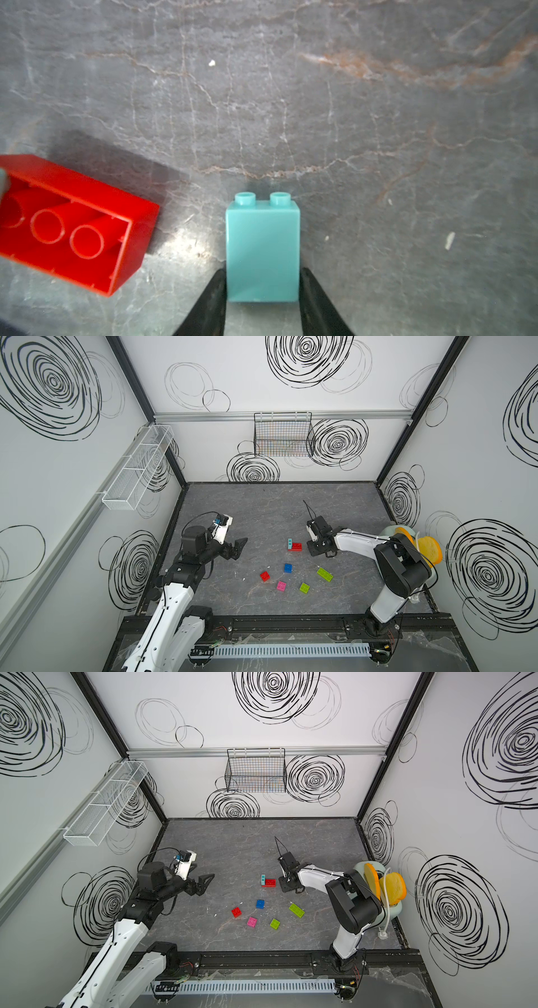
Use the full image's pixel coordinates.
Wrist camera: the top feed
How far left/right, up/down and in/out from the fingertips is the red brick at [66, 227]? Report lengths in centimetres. left 8.1, up 3.3 and back 0.5
